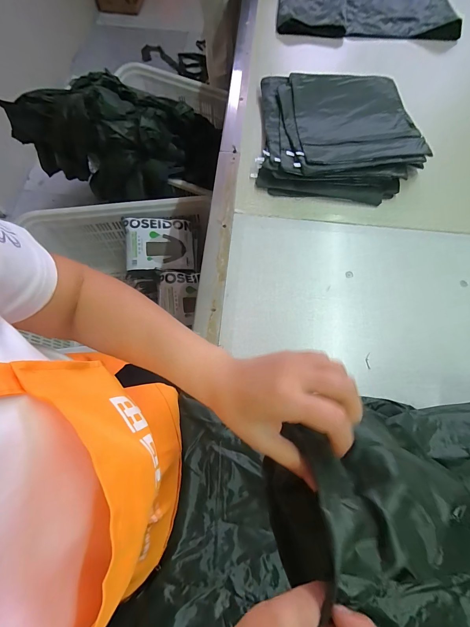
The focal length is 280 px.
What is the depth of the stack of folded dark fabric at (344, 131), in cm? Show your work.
Edges: (261, 153), (432, 154)
Actual span ≈ 39.8 cm
Span in the image = √((432 - 261)² + (154 - 153)²) = 171 px
Depth = focal length · actual span / span in the image = 280 · 39.8 / 171 = 65.2 cm
